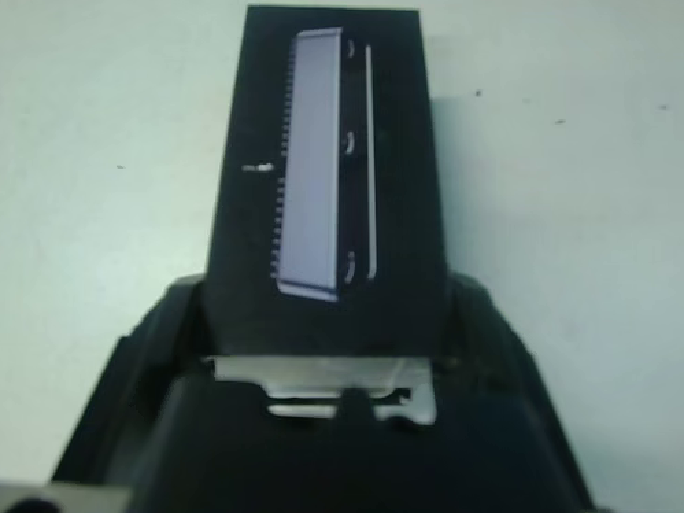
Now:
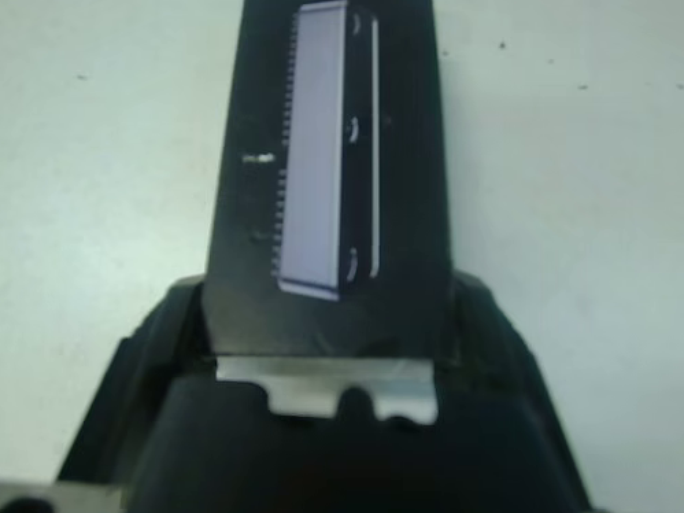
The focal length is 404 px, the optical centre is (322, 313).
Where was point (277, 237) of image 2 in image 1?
moved
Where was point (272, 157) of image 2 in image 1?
moved
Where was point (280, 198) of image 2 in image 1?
moved
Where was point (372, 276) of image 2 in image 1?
moved
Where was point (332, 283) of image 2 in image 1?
moved
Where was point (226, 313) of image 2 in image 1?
moved
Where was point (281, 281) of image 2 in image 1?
moved
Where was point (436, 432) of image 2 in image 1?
on the gripper
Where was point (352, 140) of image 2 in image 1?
moved
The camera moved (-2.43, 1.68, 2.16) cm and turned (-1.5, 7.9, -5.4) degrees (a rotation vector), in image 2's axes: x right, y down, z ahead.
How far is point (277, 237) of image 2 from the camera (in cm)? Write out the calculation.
In image 1: it moved, so can't triangulate
Depth by eye ≈ 9.8 cm
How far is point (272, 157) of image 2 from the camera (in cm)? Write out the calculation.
In image 1: it moved, so can't triangulate
Depth by eye ≈ 10.4 cm
